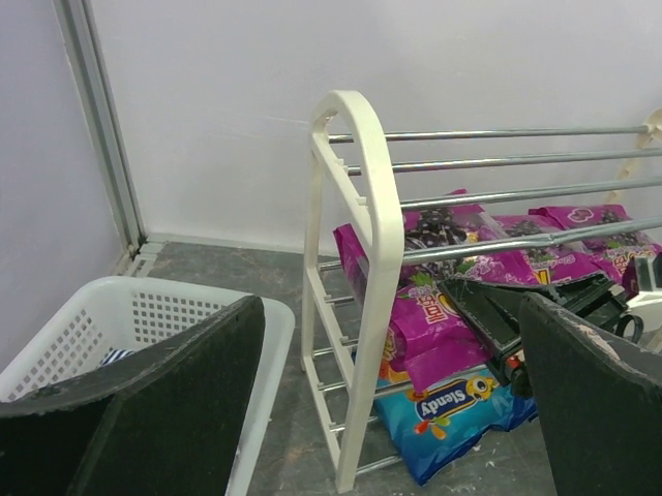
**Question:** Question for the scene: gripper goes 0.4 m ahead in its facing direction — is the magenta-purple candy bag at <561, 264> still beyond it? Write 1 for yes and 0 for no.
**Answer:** 0

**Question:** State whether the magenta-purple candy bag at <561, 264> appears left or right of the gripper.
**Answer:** right

